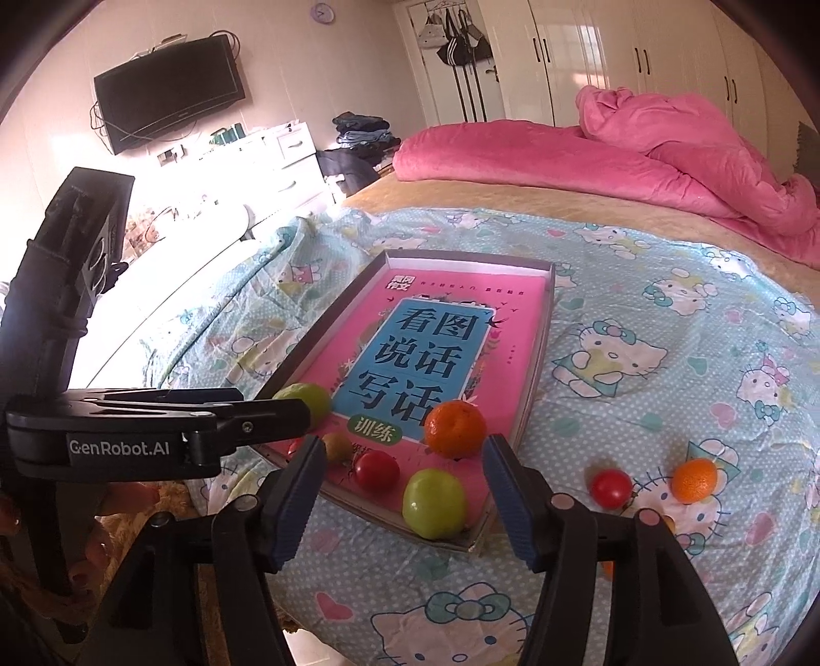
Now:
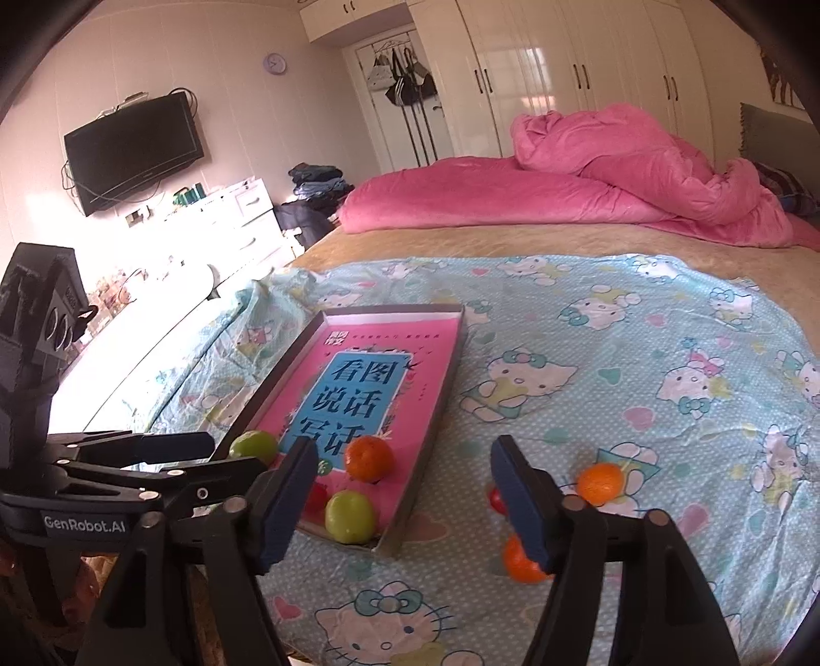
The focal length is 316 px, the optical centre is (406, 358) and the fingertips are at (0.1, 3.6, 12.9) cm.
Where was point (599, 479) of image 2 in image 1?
[698, 475]
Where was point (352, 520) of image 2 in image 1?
[443, 506]
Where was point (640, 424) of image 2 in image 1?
[725, 421]
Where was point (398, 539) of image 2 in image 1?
[489, 531]
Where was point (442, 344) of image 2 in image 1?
[528, 302]
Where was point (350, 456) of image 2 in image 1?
[436, 423]
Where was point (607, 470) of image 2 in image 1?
[706, 466]
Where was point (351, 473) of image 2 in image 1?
[433, 445]
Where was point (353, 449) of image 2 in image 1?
[441, 415]
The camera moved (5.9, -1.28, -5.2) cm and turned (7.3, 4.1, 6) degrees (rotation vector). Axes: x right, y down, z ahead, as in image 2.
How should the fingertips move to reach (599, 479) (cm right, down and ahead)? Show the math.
Same point in image 1: (698, 475)
Lens distortion: too large to triangulate
Depth ≈ 19.3 cm
Right of the camera ≈ 14.5 cm
Down from the camera ≈ 9.2 cm
Offset = (right, down, depth) - fingertips = (14.5, 9.2, 19.3) - (0.1, 3.6, 12.9) = (14.4, 5.6, 6.4) cm
Would closing now pinch that exact spot? no
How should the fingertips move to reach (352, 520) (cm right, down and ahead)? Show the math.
Same point in image 1: (443, 506)
Lens distortion: too large to triangulate
Depth ≈ 20.2 cm
Right of the camera ≈ -3.9 cm
Down from the camera ≈ 11.6 cm
Offset = (right, down, depth) - fingertips = (-3.9, 11.6, 20.2) - (0.1, 3.6, 12.9) = (-4.0, 8.0, 7.3) cm
Would closing now pinch that exact spot? no
